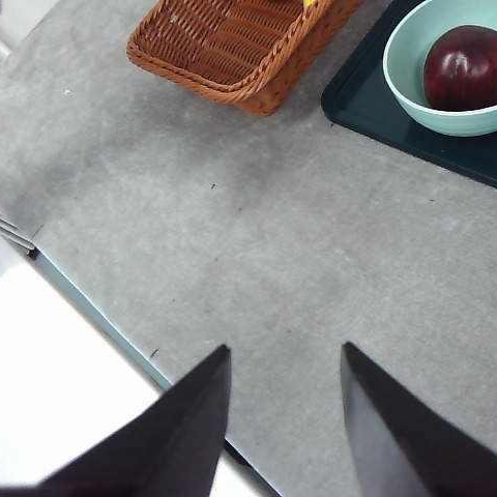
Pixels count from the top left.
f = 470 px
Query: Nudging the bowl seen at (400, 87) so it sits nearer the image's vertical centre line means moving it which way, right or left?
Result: left
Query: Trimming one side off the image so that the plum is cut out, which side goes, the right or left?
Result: right
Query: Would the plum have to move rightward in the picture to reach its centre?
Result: no
